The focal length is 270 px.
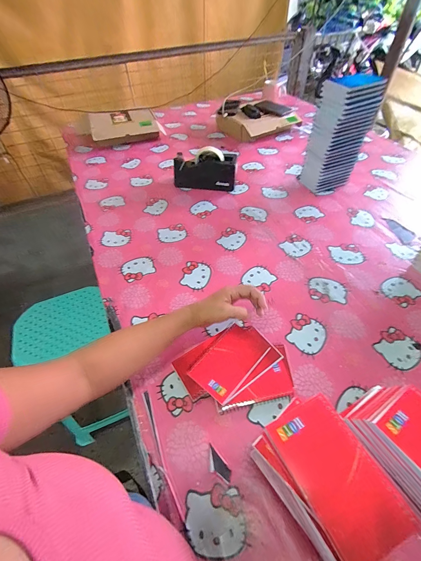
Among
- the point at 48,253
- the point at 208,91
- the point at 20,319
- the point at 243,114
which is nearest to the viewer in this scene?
the point at 20,319

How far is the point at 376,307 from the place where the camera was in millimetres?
573

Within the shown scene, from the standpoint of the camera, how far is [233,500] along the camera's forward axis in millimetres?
369

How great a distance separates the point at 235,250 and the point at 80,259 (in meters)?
1.460

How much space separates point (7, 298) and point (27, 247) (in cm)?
36.9

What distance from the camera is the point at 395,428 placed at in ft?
1.058

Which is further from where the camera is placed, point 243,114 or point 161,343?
point 243,114

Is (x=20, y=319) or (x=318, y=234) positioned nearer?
(x=318, y=234)

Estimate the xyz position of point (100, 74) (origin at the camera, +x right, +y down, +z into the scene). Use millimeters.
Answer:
(-518, -972, 1267)

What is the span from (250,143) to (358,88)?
1.625ft

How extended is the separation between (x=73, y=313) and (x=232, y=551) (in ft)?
2.574

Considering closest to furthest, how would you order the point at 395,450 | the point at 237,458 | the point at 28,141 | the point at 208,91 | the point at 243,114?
1. the point at 395,450
2. the point at 237,458
3. the point at 243,114
4. the point at 28,141
5. the point at 208,91

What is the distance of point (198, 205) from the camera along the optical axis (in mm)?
837

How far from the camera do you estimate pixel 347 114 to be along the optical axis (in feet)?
2.268

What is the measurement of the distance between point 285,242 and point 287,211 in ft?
0.483

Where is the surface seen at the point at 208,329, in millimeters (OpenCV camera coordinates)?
(-4, 100, 544)

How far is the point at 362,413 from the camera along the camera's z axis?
352mm

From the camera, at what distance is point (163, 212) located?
0.832 m

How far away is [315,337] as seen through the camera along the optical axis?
20.89 inches

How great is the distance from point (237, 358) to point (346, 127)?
2.247 feet

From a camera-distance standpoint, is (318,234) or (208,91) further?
(208,91)

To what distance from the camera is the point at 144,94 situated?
1.444m

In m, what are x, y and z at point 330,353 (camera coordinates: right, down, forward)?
(0.226, 0.137, 0.508)
